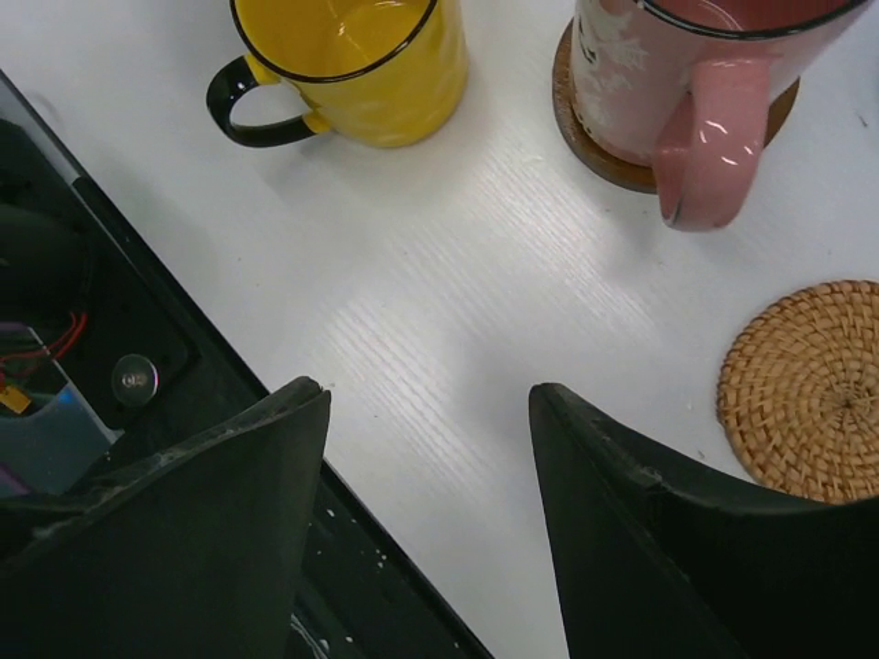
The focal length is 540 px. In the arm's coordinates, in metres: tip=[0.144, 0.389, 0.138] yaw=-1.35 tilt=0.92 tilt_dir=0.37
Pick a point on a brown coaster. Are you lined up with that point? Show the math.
Brown coaster: at (633, 177)
Spot straight below the gripper: (480, 372)
Gap right in the picture ≈ 0.074 m
Gap up in the picture ≈ 0.092 m
Picture right, in the arm's axes = (cos(yaw), sin(yaw)) = (cos(-1.35), sin(-1.35)) = (0.219, -0.976)
Picture up, in the arm's axes = (-sin(yaw), cos(yaw)) = (0.976, 0.219)
Move = gap right × picture right + gap up × picture up = 0.074 × (0.219, -0.976) + 0.092 × (0.976, 0.219) = (0.106, -0.052) m
Target = tip + move = (0.144, 0.389) + (0.106, -0.052) = (0.250, 0.337) m
Length of the move = √(0.106² + (-0.052)²) = 0.118 m
Lined up (within 0.02 m)? 0.118 ≥ 0.02, so no
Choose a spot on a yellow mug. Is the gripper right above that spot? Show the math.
Yellow mug: at (377, 67)
Spot straight below the gripper: (480, 372)
Gap right in the picture ≈ -0.028 m
Gap up in the picture ≈ 0.116 m
Picture right, in the arm's axes = (cos(yaw), sin(yaw)) = (cos(-1.35), sin(-1.35)) = (0.219, -0.976)
Picture up, in the arm's axes = (-sin(yaw), cos(yaw)) = (0.976, 0.219)
Move = gap right × picture right + gap up × picture up = -0.028 × (0.219, -0.976) + 0.116 × (0.976, 0.219) = (0.107, 0.053) m
Target = tip + move = (0.144, 0.389) + (0.107, 0.053) = (0.251, 0.442) m
Length of the move = √(0.107² + 0.053²) = 0.119 m
Lined up (within 0.02 m)? 0.119 ≥ 0.02, so no
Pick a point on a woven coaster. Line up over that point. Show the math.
Woven coaster: at (798, 390)
Spot straight below the gripper: (480, 372)
Gap right in the picture ≈ 0.145 m
Gap up in the picture ≈ -0.007 m
Picture right, in the arm's axes = (cos(yaw), sin(yaw)) = (cos(-1.35), sin(-1.35)) = (0.219, -0.976)
Picture up, in the arm's axes = (-sin(yaw), cos(yaw)) = (0.976, 0.219)
Move = gap right × picture right + gap up × picture up = 0.145 × (0.219, -0.976) + (-0.007) × (0.976, 0.219) = (0.025, -0.143) m
Target = tip + move = (0.144, 0.389) + (0.025, -0.143) = (0.169, 0.246) m
Length of the move = √(0.025² + (-0.143)²) = 0.145 m
Already lined up (within 0.02 m)? 0.145 ≥ 0.02, so no
